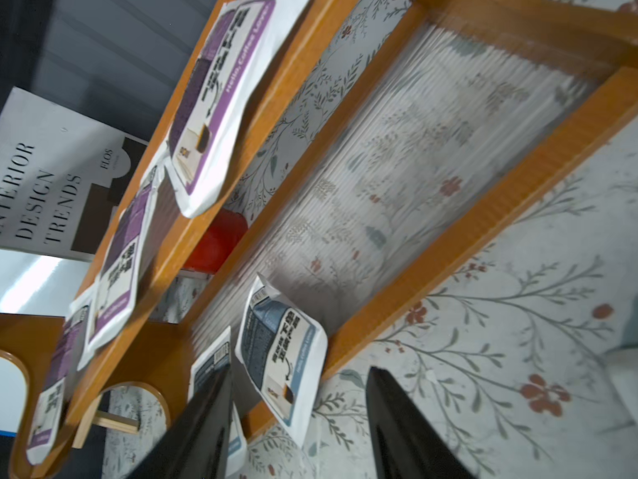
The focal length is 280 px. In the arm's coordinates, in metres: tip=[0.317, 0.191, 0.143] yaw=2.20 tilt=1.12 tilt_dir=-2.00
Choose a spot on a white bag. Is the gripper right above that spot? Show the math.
White bag: pixel (252, 27)
Going straight down, the gripper lands at: (452, 376)
Error right in the picture ≈ 0.007 m (measured parallel to the ground, though from here the point appears left of the landing spot)
Error up in the picture ≈ 0.127 m
Picture right, in the arm's axes = (cos(yaw), sin(yaw)) = (cos(2.20), sin(2.20)) = (-0.589, 0.808)
Picture up, in the arm's axes = (-sin(yaw), cos(yaw)) = (-0.808, -0.589)
Move = error right × picture right + error up × picture up = 0.007 × (-0.589, 0.808) + 0.127 × (-0.808, -0.589) = (-0.107, -0.069) m
Target = tip + move = (0.317, 0.191) + (-0.107, -0.069) = (0.210, 0.122) m
Distance to move = √((-0.107)² + (-0.069)²) = 0.127 m
Lined up (within 0.02 m)? 0.127 ≥ 0.02, so no
